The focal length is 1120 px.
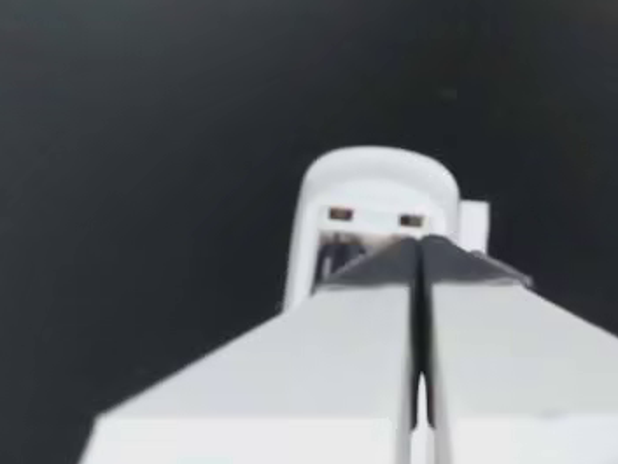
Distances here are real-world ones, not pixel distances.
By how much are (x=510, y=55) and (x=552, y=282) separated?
3.33 inches

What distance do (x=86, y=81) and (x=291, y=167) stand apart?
75mm

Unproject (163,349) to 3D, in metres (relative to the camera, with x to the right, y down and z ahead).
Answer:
(-0.042, 0.034, 0.331)

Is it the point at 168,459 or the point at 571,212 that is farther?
the point at 571,212

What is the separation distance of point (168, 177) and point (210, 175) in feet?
0.04

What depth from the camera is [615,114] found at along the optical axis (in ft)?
1.17

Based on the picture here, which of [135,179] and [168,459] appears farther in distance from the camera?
[135,179]

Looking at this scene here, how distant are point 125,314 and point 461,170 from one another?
4.39 inches

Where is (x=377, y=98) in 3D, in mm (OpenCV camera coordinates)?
(22, -44, 365)

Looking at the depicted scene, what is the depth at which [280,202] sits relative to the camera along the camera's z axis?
0.35m

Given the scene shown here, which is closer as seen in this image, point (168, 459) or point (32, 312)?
point (168, 459)

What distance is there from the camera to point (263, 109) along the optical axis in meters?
0.37

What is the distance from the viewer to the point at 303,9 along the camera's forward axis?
1.257 feet

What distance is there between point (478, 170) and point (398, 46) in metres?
0.06

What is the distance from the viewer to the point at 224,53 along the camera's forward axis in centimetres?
37.7

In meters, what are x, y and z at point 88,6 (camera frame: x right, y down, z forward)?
(-0.074, -0.077, 0.388)

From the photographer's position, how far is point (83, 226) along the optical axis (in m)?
0.35

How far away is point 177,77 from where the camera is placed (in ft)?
1.22

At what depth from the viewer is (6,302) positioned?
13.42 inches

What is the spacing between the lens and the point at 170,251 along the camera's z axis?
1.132 ft

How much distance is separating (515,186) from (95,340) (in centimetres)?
13.5
